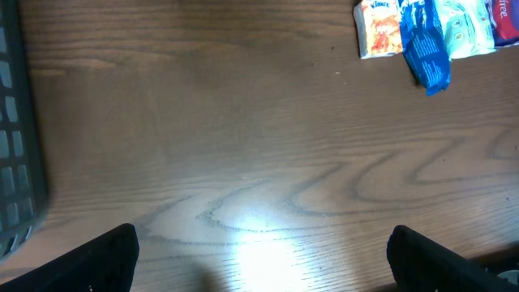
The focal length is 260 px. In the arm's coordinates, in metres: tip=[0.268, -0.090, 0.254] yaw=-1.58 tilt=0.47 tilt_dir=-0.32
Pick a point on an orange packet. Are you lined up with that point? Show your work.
Orange packet: pixel (379, 30)
Where the gripper would land: (230, 168)
Offset right in the picture ≈ 0.199 m
Offset up in the picture ≈ 0.189 m
Picture right, in the arm's axes = (cos(yaw), sin(yaw)) = (cos(-1.58), sin(-1.58)) = (-0.009, -1.000)
Picture up, in the arm's axes = (-sin(yaw), cos(yaw)) = (1.000, -0.009)
Move = offset right × picture right + offset up × picture up = 0.199 × (-0.009, -1.000) + 0.189 × (1.000, -0.009) = (0.187, -0.201) m
Target = tip + move = (0.268, -0.090) + (0.187, -0.201) = (0.455, -0.291) m
Length of the move = √(0.187² + (-0.201)²) = 0.275 m
Lined up (within 0.02 m)? 0.275 ≥ 0.02, so no
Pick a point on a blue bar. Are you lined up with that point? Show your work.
Blue bar: pixel (426, 49)
Where the gripper would land: (230, 168)
Offset right in the picture ≈ 0.274 m
Offset up in the picture ≈ 0.170 m
Picture right, in the arm's axes = (cos(yaw), sin(yaw)) = (cos(-1.58), sin(-1.58)) = (-0.009, -1.000)
Picture up, in the arm's axes = (-sin(yaw), cos(yaw)) = (1.000, -0.009)
Move = offset right × picture right + offset up × picture up = 0.274 × (-0.009, -1.000) + 0.170 × (1.000, -0.009) = (0.168, -0.276) m
Target = tip + move = (0.268, -0.090) + (0.168, -0.276) = (0.436, -0.366) m
Length of the move = √(0.168² + (-0.276)²) = 0.323 m
Lined up (within 0.02 m)? 0.323 ≥ 0.02, so no
